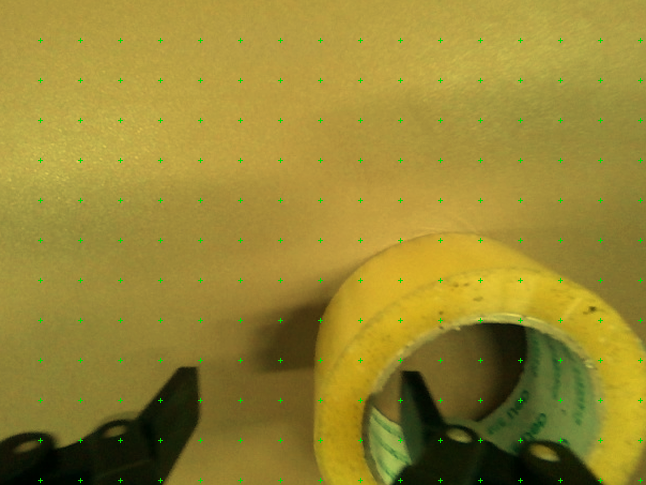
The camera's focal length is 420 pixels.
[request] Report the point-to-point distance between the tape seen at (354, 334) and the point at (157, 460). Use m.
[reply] Somewhere around 0.068 m.
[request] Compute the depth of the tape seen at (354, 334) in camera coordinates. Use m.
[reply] That's 0.120 m.
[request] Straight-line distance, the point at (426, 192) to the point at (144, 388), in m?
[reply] Approximately 0.144 m.
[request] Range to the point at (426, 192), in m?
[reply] Approximately 0.160 m.
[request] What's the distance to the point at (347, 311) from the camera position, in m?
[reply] I'd estimate 0.141 m.
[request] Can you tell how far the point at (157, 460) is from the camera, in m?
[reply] It's about 0.119 m away.
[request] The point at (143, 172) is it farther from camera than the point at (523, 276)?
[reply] Yes
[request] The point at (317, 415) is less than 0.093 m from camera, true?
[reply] No
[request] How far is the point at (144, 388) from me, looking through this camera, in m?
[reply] Looks like 0.178 m.
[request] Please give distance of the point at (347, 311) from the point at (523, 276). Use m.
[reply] About 0.056 m apart.
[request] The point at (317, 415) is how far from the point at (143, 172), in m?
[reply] About 0.108 m apart.
